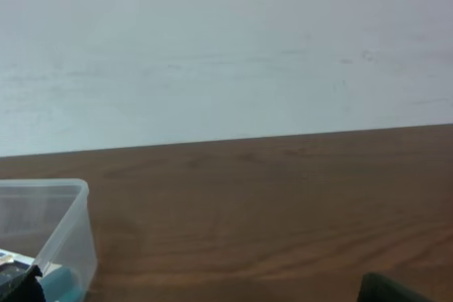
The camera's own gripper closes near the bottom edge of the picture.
Input: Is 60 cm more than the distance from the fingertips to the box at (21, 216)?
Output: Yes.
